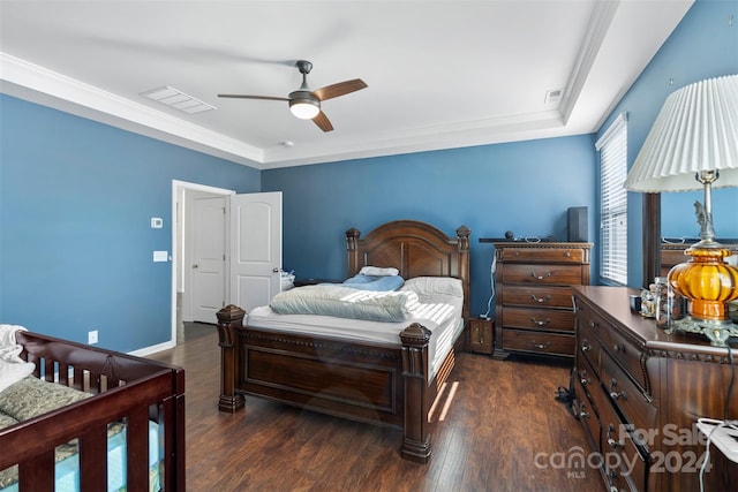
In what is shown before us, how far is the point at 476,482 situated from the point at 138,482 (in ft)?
5.15

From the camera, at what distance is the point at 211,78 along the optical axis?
294 centimetres

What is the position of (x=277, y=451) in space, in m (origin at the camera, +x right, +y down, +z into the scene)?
(-0.56, 1.25, 2.04)

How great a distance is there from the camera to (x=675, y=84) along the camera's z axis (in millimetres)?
1969

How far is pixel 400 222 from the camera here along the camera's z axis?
14.2 feet

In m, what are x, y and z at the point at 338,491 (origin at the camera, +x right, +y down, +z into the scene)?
(-0.16, 1.26, 1.70)

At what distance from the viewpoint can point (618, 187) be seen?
3.08 meters

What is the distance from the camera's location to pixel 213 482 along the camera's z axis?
5.82 ft

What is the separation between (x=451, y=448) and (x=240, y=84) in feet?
11.0

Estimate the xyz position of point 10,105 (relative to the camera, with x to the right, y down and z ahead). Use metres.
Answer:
(-3.06, -1.20, 2.85)

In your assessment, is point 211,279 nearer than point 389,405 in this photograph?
No

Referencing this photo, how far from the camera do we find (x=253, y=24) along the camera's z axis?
7.25 feet

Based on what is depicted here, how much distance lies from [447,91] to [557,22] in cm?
112

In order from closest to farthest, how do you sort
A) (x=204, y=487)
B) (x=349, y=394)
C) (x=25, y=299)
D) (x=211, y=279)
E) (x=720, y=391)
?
(x=720, y=391)
(x=204, y=487)
(x=349, y=394)
(x=25, y=299)
(x=211, y=279)

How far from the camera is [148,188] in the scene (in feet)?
12.8

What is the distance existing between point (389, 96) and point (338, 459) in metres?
3.05

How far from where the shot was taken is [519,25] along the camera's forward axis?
7.22 ft

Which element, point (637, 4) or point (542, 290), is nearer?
point (637, 4)

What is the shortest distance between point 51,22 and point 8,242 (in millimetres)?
1850

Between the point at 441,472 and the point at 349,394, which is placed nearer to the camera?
the point at 441,472

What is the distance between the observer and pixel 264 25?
2221mm

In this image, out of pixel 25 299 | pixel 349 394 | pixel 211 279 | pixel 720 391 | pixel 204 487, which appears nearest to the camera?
pixel 720 391

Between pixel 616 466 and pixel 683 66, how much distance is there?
215 cm
